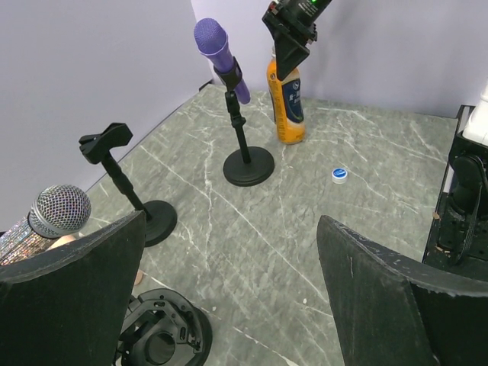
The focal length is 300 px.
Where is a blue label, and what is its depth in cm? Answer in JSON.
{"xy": [290, 88], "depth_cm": 58.9}
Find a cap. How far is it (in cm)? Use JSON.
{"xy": [339, 174], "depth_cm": 59.1}
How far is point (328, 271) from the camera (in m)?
0.13
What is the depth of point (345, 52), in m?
0.71
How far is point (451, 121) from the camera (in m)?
0.64
